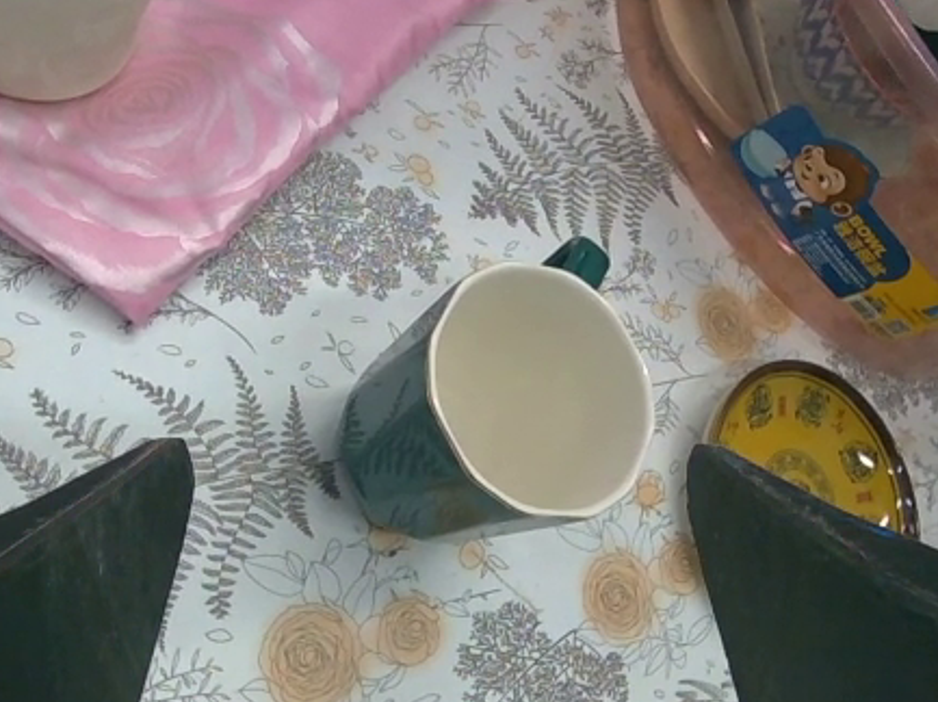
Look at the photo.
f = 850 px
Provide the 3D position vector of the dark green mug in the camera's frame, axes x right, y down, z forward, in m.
(0.027, 0.011, 0.275)
